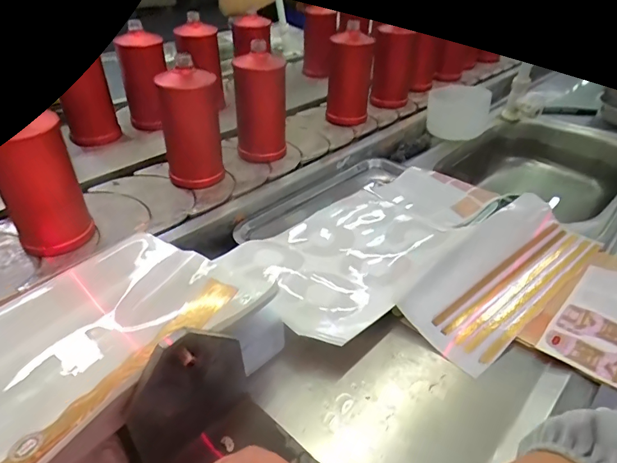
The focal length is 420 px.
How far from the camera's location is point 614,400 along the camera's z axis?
0.40m

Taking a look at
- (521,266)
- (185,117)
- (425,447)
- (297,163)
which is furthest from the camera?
(297,163)

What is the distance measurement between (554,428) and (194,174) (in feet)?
1.86

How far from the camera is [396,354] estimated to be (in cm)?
44.7

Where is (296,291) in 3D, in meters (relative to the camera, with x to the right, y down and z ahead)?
(-0.014, 0.067, 0.475)

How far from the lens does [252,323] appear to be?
1.424 ft

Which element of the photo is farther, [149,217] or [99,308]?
[149,217]

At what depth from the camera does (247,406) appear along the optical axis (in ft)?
1.27

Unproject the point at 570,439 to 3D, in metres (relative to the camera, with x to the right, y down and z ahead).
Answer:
(0.163, 0.130, 0.264)

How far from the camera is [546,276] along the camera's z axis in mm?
551

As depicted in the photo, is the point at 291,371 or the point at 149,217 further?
the point at 149,217

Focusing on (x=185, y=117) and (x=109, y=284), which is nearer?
(x=109, y=284)

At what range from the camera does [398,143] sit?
2.818 feet

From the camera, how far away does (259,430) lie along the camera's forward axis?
14.66 inches

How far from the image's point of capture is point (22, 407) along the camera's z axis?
34.8 centimetres

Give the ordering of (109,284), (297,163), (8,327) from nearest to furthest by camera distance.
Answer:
1. (8,327)
2. (109,284)
3. (297,163)

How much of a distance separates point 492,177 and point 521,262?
18.42 inches

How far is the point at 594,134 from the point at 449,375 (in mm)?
840

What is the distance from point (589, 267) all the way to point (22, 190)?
2.350ft

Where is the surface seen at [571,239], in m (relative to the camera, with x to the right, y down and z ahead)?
(0.382, 0.011, 0.616)

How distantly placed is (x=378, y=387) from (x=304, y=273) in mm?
179

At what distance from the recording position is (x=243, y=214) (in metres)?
0.63

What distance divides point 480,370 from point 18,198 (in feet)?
1.87
